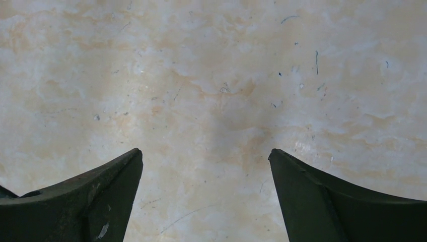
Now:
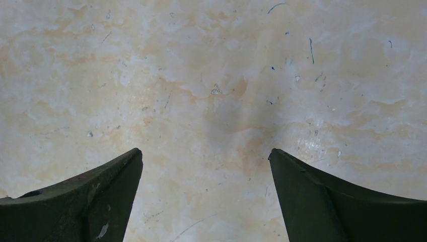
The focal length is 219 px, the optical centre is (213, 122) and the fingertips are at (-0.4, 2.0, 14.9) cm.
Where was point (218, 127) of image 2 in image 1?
[223, 123]
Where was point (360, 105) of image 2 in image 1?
[355, 116]
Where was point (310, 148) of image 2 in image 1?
[306, 152]
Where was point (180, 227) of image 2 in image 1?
[175, 215]
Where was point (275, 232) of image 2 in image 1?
[265, 227]
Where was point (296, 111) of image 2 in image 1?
[297, 115]
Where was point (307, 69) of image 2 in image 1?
[311, 79]
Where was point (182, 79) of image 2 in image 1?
[194, 74]
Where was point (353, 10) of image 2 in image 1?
[357, 30]
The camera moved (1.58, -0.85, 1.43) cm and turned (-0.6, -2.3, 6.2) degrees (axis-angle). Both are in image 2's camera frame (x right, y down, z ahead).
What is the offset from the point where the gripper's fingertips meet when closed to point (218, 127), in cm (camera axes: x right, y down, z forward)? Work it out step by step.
In image 1: (223, 123)
Lens distortion: small
Without the rotation = (223, 123) rotated by (0.6, 2.3, -6.2) degrees = (232, 119)
Shift in x = 232 - 218 = 14 px
Pixels from centre = 232 - 213 = 19 px
Depth = (focal length · move right - pixels from centre · move ahead) / shift = (219 · 1.58 - 19 · 1.43) / 14 = (346.02 - 27.17) / 14 = 318.85 / 14 = 22.8 cm
Right of the camera = (x - centre x) · depth / focal length = (218 - 213) · 22.8 / 219 = 0.5 cm
Down from the camera = (y - centre y) · depth / focal length = (127 - 122) · 22.8 / 219 = 0.5 cm
Offset = (right, down, depth) - fingertips = (0.5, 0.5, 22.8) - (-0.4, 2.0, 14.9) = (0.9, -1.5, 7.9) cm
Between the fingers? no
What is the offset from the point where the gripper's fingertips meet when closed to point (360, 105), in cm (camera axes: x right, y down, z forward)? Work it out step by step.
In image 1: (355, 116)
Lens distortion: small
Without the rotation = (355, 116) rotated by (0.6, 2.3, -6.2) degrees = (366, 97)
Shift in y = 97 - 105 = -8 px, too small to triangulate
Depth by eye ≈ 20.4 cm
Right of the camera ≈ 13.9 cm
Down from the camera ≈ -1.6 cm
Offset = (right, down, depth) - fingertips = (13.9, -1.6, 20.4) - (-0.4, 2.0, 14.9) = (14.3, -3.6, 5.5) cm
Between the fingers? no
